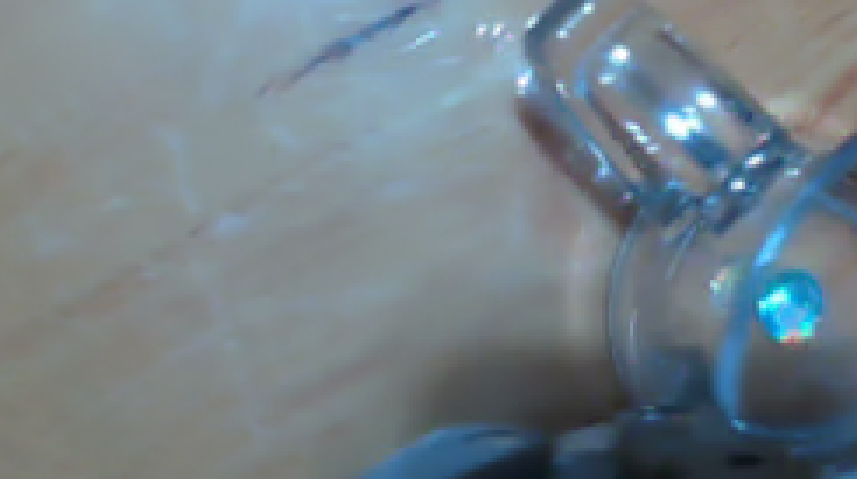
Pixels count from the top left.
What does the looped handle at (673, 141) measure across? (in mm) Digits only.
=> 36
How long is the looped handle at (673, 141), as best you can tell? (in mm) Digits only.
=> 55
